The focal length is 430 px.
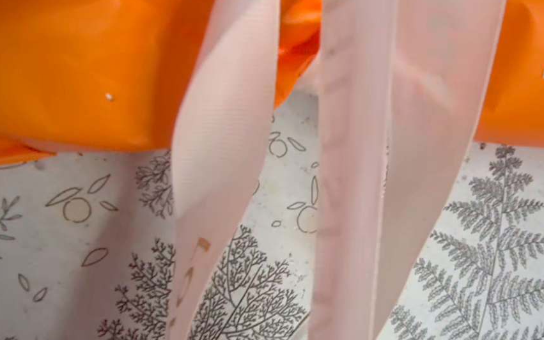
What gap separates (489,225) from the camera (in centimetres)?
16.3

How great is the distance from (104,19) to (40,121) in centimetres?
2.7

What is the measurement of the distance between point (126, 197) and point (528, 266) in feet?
0.518

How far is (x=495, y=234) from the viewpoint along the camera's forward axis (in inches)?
6.41

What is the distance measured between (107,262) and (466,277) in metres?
0.131

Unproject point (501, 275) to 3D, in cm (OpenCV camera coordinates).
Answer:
(9.6, 4.1, 16.2)

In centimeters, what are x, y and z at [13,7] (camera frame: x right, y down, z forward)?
(-4.9, -2.9, 9.9)

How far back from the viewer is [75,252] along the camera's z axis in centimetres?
14.2

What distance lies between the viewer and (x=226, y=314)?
0.146 m

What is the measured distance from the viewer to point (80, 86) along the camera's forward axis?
10.6 cm

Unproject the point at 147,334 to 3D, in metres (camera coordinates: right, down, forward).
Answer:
(-0.039, 0.051, 0.142)

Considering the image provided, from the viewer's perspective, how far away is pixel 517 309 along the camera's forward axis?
0.531 ft

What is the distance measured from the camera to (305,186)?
0.153m

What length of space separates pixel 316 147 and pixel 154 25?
0.069m

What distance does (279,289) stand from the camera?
0.149 meters

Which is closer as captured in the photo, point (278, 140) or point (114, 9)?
point (114, 9)

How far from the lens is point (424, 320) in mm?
156
